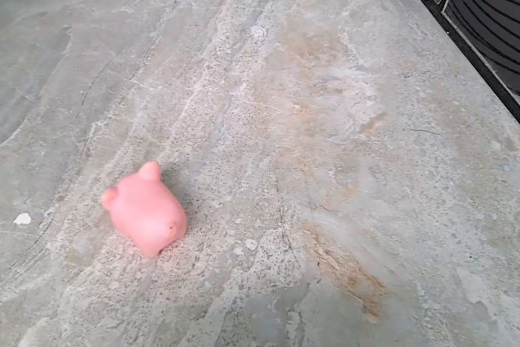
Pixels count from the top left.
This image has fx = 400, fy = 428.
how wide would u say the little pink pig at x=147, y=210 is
Roughly 1.3 inches
